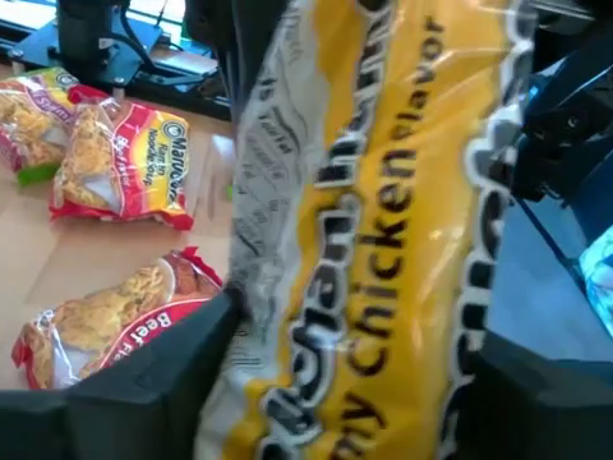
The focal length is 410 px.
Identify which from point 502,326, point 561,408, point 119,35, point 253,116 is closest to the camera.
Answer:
point 561,408

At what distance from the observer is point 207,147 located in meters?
0.457

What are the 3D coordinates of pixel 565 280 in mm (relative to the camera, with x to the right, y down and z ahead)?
(1308, 257, 2182)

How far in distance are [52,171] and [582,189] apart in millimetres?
3078

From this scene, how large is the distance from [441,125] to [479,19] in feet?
0.056

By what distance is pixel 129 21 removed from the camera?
55.4cm

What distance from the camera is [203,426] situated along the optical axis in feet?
0.238

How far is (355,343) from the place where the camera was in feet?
0.202

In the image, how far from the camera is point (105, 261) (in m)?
0.303

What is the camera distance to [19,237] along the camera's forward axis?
0.957 ft

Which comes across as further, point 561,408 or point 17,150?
point 17,150

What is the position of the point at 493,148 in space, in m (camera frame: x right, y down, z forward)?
(0.027, -0.012, 0.062)

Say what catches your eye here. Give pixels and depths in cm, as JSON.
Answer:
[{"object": "packet", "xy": [376, 256], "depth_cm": 6.3}]

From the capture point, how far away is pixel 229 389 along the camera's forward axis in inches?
2.90

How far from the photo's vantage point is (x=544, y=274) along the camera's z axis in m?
2.157

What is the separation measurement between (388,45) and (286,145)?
30 mm

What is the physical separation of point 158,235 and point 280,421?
0.300 m

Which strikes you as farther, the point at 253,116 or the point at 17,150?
the point at 17,150
